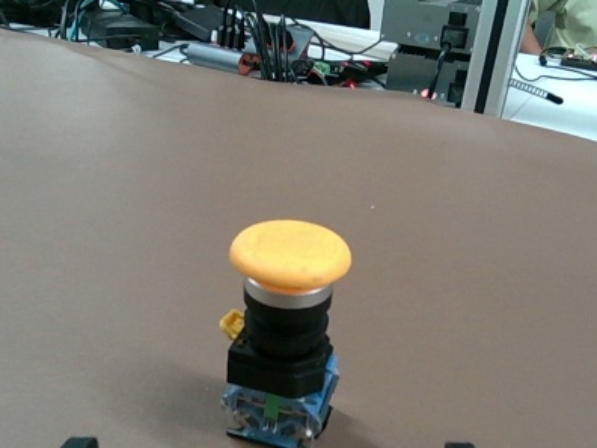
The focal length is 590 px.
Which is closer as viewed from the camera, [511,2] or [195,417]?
[195,417]

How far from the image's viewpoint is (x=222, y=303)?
0.282 metres

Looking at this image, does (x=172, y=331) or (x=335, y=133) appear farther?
(x=335, y=133)

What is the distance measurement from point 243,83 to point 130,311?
494mm

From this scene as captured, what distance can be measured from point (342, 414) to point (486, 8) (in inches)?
18.60

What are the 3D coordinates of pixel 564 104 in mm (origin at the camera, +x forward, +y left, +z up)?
(812, -370, 165)

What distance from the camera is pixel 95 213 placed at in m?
0.363

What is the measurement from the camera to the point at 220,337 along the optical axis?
0.258 metres

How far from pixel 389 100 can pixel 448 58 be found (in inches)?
4.52

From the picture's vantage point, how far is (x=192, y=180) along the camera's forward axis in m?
0.425

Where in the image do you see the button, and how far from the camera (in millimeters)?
(288,331), 181 millimeters

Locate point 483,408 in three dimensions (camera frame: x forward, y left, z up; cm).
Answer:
(22.8, -7.4, -7.3)

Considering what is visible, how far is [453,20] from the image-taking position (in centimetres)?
69.1

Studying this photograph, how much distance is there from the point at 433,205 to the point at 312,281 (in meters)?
0.263

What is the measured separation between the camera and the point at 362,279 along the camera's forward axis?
1.030ft

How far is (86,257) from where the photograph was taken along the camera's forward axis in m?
0.314

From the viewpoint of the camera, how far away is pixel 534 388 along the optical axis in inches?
9.53
